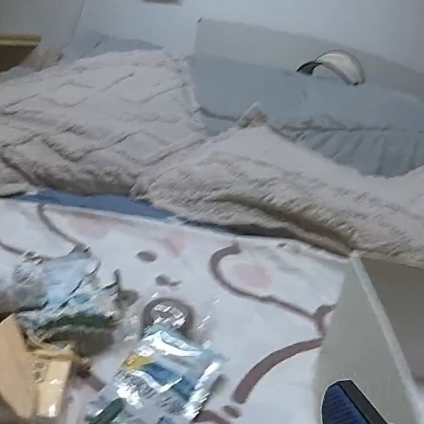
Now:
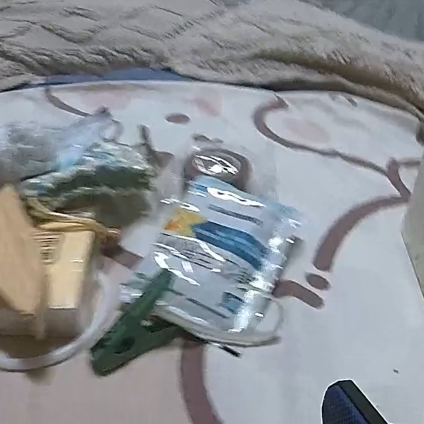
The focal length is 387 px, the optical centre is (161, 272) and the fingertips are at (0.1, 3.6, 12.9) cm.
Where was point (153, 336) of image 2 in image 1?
out of view
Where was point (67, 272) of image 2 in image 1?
[50, 390]
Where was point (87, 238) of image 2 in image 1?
[66, 366]
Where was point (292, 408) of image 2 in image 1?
out of view
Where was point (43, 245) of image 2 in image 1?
[35, 368]
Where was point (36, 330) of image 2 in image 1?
out of view
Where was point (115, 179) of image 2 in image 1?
[89, 321]
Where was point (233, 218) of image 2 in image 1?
[172, 362]
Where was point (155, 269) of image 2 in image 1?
[112, 395]
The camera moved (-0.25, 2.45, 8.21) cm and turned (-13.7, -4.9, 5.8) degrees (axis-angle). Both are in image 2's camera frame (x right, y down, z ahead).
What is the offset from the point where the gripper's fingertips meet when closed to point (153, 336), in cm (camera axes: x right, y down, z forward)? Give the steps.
Match in image 1: out of view, so can't triangulate
Depth by eye ≈ 17.3 cm
Right of the camera = (x − centre x) × depth / focal length = (153 − 161) × 17.3 / 387 = -0.4 cm
Down from the camera = (y − centre y) × depth / focal length = (336 − 272) × 17.3 / 387 = 2.9 cm
Offset = (right, down, depth) − fingertips = (-0.4, 2.9, 17.3) − (0.1, 3.6, 12.9) = (-0.5, -0.7, 4.4) cm
Between the fingers? no
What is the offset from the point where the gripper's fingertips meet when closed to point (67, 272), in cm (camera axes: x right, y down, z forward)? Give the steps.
Match in image 1: (50, 390)
Lens distortion: too large to triangulate
Depth by eye ≈ 18.0 cm
Right of the camera = (x − centre x) × depth / focal length = (67 − 161) × 18.0 / 387 = -4.4 cm
Down from the camera = (y − centre y) × depth / focal length = (272 − 272) × 18.0 / 387 = 0.0 cm
Offset = (right, down, depth) − fingertips = (-4.4, 0.0, 18.0) − (0.1, 3.6, 12.9) = (-4.5, -3.6, 5.1) cm
Between the fingers? no
